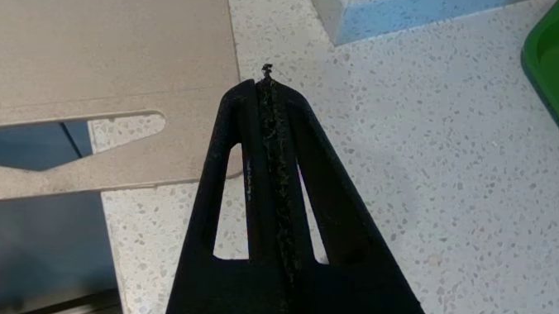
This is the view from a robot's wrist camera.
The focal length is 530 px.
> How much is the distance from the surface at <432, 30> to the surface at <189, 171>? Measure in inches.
Looks like 7.4 in.
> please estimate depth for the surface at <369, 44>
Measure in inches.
Looks like 13.8 in.
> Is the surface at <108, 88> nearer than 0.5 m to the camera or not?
yep
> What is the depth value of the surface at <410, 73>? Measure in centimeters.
That's 34.5 cm.
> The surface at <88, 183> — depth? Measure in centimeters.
That's 29.0 cm.
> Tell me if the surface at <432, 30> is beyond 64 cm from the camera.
nope
